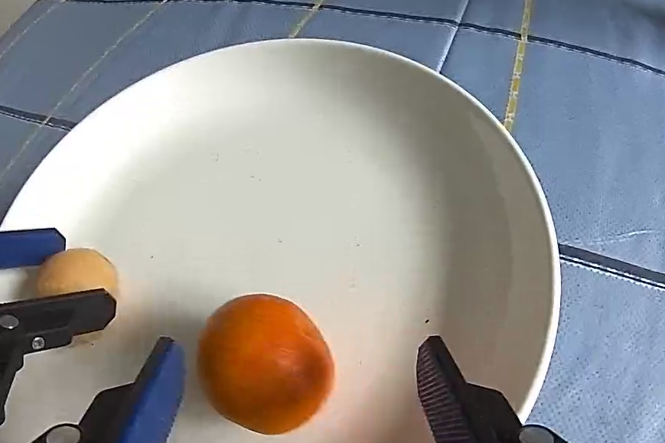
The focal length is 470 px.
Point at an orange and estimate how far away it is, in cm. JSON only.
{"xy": [266, 363], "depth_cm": 14.0}
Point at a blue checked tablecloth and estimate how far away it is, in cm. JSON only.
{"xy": [645, 164], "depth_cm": 20.6}
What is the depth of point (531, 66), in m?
0.26
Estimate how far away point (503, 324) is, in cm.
15.6
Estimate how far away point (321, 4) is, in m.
0.34
